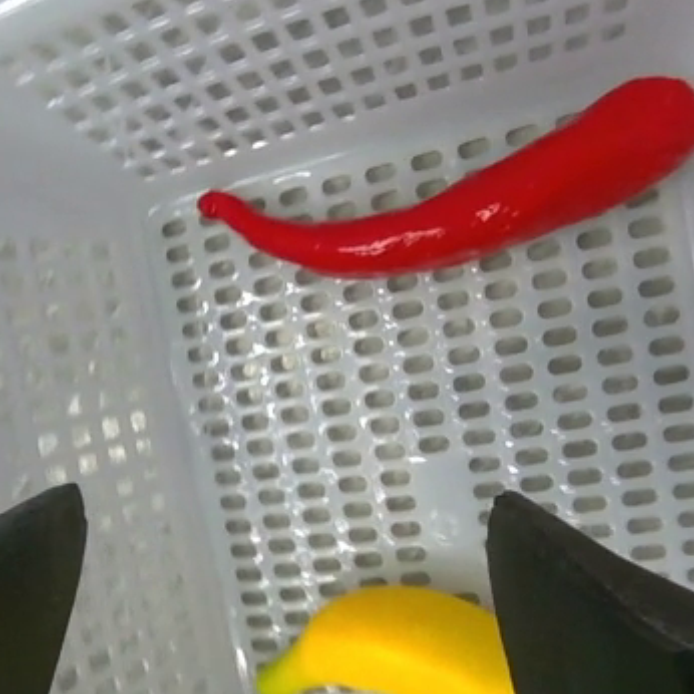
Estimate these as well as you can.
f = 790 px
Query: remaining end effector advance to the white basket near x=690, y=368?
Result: 91 millimetres
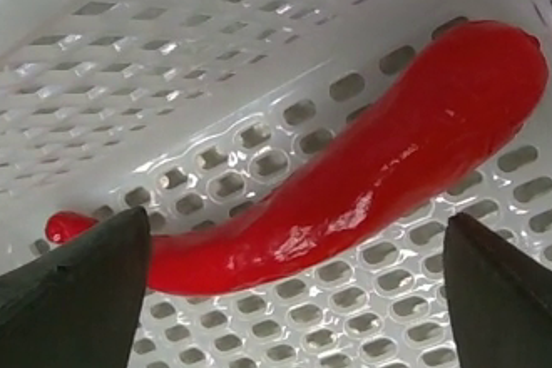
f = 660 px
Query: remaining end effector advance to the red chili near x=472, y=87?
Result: 21 millimetres
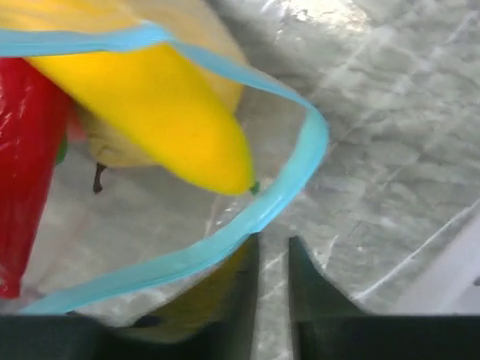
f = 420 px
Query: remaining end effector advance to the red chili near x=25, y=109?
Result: 36 millimetres
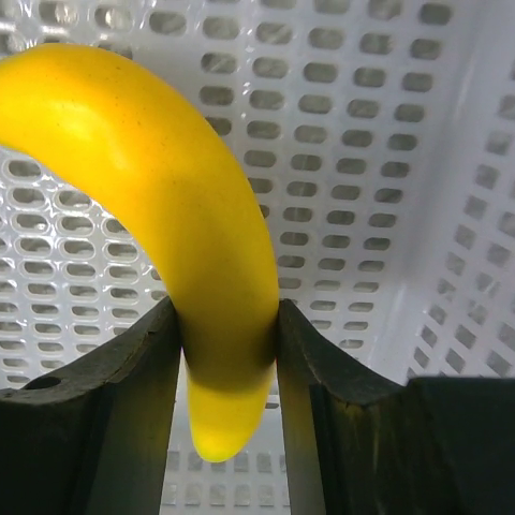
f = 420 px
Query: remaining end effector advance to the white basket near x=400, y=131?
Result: 41 millimetres
